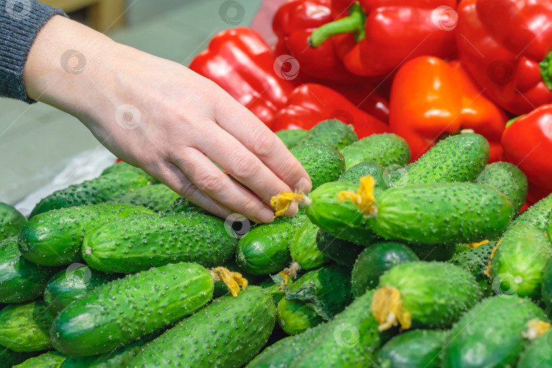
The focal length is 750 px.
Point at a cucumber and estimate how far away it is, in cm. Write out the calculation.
Position in the image: (130, 308)
Edge pixels: (52, 341), (210, 277)
Span in the image = sqrt((210 - 52)^2 + (341 - 277)^2) = 170 px
Actual span ≈ 9.8 cm
Distance = focal length * actual span / span in the image = 750 * 9.8 / 170 = 43.2 cm
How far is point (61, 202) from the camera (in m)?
0.55
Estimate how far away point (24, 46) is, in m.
0.51
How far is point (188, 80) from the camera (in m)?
0.49
